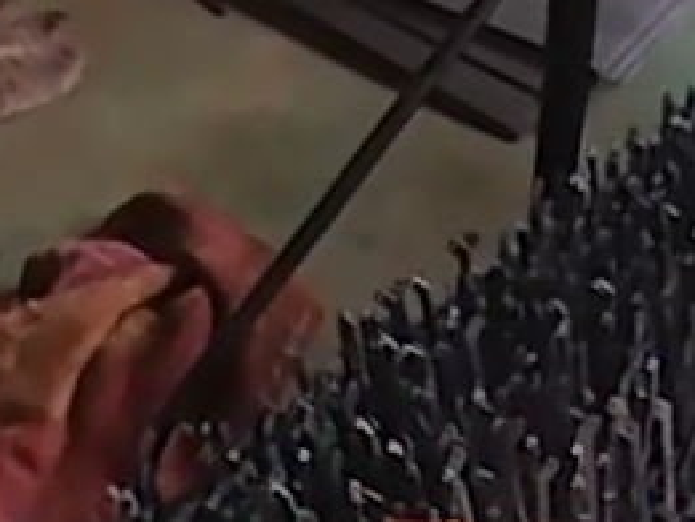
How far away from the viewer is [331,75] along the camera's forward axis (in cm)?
89.4

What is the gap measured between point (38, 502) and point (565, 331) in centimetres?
23.3

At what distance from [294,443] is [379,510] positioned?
36mm

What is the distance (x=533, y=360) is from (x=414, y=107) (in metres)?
0.405

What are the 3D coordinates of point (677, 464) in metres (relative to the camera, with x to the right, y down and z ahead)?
(0.110, 0.068, 0.506)

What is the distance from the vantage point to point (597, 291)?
524mm

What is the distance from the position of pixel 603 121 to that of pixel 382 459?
0.435 meters

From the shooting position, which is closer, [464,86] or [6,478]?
[6,478]

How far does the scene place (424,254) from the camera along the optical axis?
0.782 meters

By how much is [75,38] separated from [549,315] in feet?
1.785

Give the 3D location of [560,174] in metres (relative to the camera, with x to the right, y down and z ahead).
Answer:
(0.081, -0.033, 0.576)

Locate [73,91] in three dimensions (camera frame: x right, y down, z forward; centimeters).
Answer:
(-17.2, -10.6, 93.2)

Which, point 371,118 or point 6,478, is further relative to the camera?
point 371,118

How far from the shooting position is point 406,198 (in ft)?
2.640

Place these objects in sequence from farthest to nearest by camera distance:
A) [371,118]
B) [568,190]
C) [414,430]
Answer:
1. [371,118]
2. [568,190]
3. [414,430]

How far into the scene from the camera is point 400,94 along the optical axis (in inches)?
34.73

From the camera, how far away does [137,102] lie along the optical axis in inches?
36.53

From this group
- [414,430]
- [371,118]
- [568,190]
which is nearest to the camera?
[414,430]

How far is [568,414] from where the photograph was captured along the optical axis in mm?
480

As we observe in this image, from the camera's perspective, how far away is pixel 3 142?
0.890 m

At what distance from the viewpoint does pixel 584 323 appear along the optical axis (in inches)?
20.24

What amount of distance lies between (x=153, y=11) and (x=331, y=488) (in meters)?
0.583
